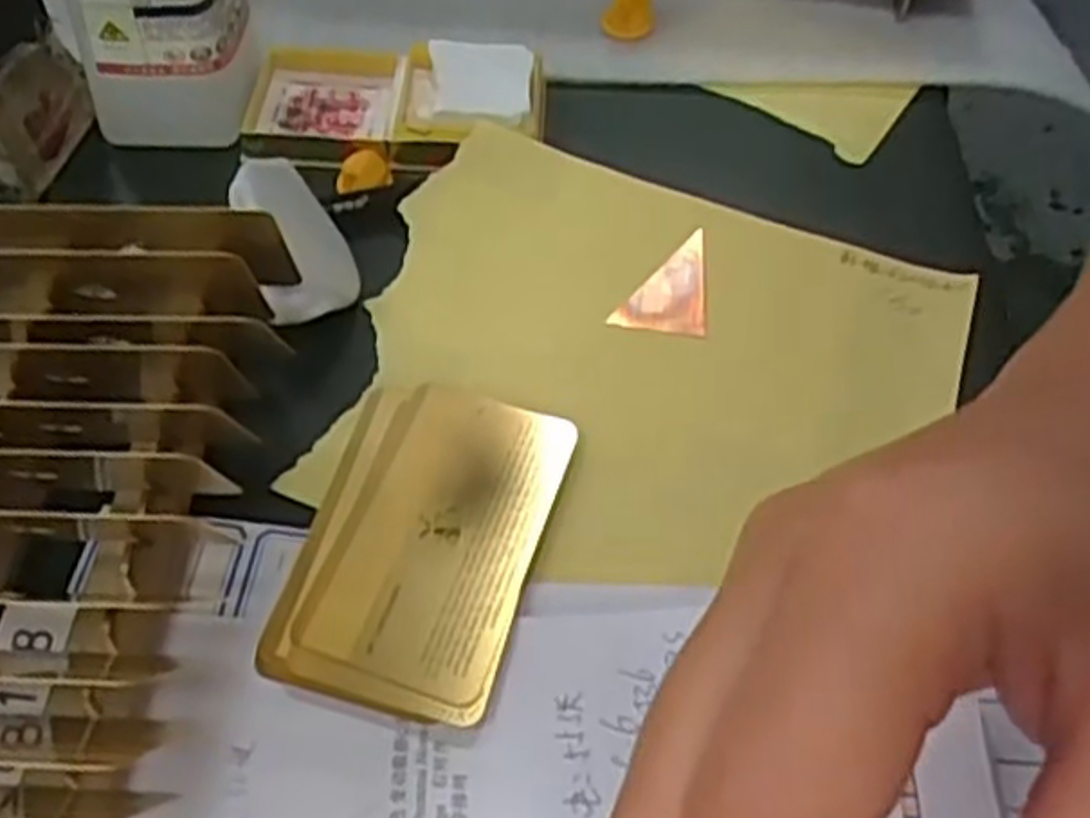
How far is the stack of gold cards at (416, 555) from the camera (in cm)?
29.9
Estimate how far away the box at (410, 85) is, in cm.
42.1
